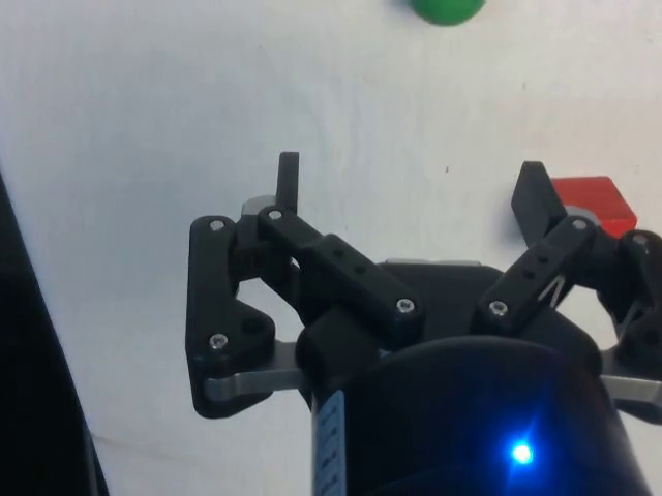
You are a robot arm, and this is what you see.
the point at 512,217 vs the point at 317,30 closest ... The point at 317,30
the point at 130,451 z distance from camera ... 61.4 cm
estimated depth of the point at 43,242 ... 45.0 cm
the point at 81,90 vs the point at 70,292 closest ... The point at 81,90
